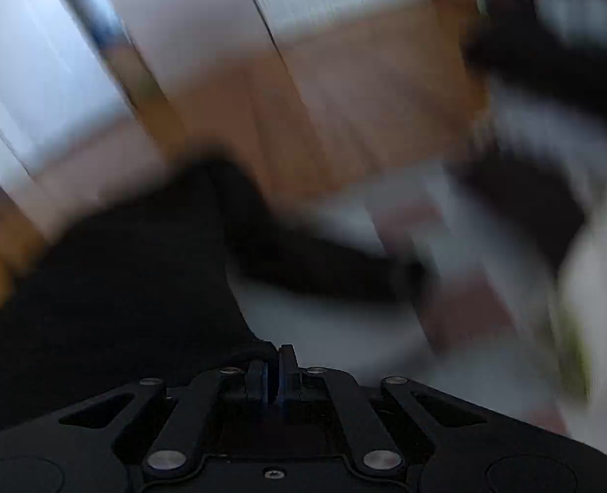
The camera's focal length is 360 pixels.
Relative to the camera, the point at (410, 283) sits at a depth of 30.1 centimetres.
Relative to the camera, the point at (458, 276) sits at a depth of 30.4 centimetres.
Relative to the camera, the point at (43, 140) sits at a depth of 129.3 centimetres.
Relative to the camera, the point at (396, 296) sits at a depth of 29.9 centimetres.
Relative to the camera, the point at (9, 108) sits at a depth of 114.3 centimetres.
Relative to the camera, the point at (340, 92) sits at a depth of 69.2 centimetres.
